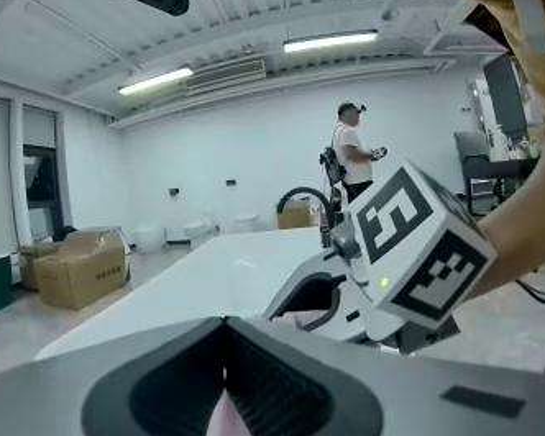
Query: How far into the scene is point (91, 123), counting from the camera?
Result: 3.35m
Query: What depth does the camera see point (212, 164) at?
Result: 4.09m
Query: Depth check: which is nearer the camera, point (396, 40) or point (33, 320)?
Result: Point (33, 320)
